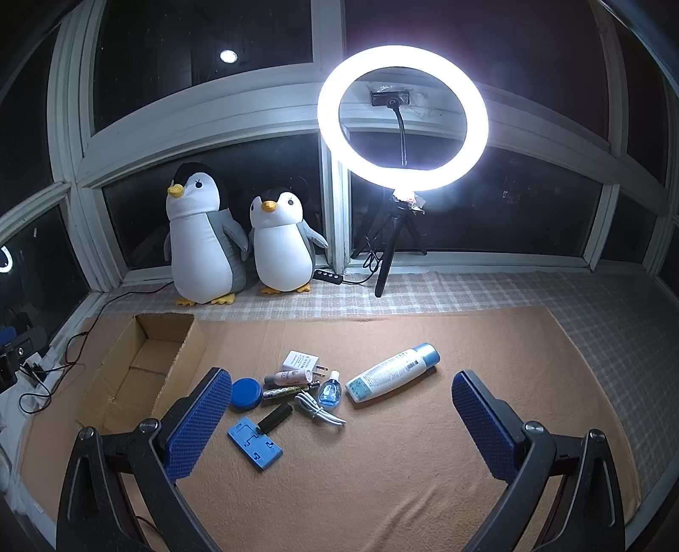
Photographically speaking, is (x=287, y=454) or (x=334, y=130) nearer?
(x=287, y=454)

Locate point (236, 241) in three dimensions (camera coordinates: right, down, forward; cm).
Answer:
(-21.4, -11.0, 50.1)

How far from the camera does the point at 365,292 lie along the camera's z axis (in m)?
0.546

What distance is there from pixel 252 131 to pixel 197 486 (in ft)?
1.946

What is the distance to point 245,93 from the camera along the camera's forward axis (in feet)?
1.155

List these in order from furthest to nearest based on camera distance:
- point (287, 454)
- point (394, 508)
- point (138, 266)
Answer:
1. point (138, 266)
2. point (287, 454)
3. point (394, 508)

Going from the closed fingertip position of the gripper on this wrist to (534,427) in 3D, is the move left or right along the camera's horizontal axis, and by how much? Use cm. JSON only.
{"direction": "right", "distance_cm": 6.2}

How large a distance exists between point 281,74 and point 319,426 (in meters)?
0.579

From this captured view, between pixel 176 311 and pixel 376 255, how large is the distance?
47.0cm

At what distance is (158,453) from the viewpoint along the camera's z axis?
5.4cm

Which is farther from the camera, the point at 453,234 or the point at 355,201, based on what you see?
the point at 453,234

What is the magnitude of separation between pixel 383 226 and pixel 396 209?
50mm

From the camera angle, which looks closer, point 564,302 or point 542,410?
point 542,410

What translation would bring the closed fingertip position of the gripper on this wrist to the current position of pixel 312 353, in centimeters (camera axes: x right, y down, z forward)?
(-4.7, 5.9, 28.7)

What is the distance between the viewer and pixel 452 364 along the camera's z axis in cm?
38.3

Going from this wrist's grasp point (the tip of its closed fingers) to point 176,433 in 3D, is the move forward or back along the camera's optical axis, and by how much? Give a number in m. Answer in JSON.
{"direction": "back", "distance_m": 0.067}

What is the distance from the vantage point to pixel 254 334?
452 millimetres

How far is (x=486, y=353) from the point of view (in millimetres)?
393

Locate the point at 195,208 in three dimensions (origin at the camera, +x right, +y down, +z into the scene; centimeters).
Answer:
(-28.1, -16.7, 43.2)

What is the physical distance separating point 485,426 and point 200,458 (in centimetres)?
34.7

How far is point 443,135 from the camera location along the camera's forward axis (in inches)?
17.16

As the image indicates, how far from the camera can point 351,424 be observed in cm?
31.5

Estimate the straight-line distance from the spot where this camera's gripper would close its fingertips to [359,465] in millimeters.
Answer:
219

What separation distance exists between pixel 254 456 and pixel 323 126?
481mm

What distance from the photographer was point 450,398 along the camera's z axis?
334 mm

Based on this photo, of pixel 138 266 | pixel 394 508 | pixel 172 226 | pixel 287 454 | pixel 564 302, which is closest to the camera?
pixel 394 508

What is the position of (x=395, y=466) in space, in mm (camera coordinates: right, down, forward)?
(66, 207, 262)
